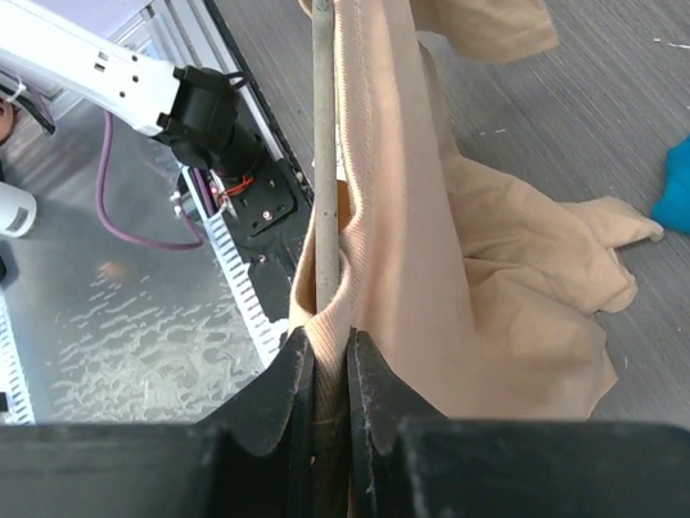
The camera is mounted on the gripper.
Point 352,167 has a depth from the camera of 14.4 centimetres.
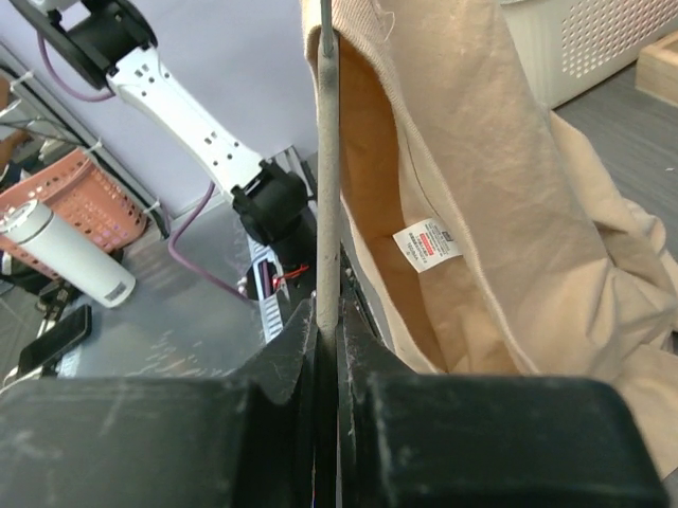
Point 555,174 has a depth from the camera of 25.1 centimetres.
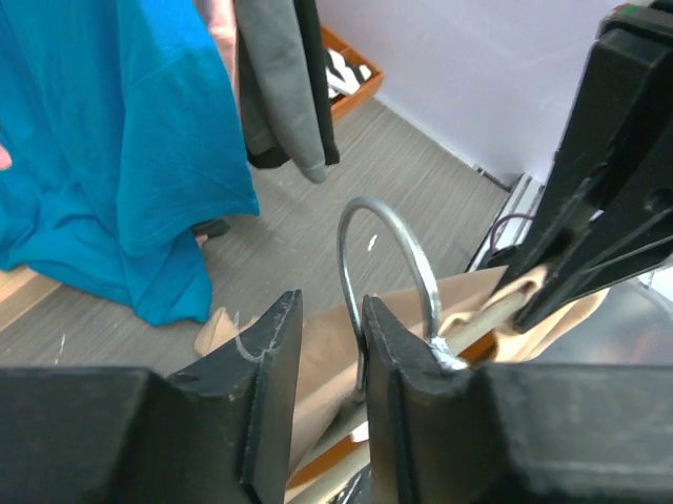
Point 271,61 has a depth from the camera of 31.4 centimetres.
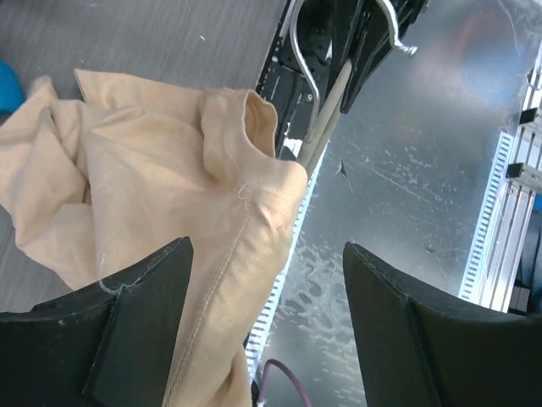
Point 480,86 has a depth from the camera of 62.3 centimetres.
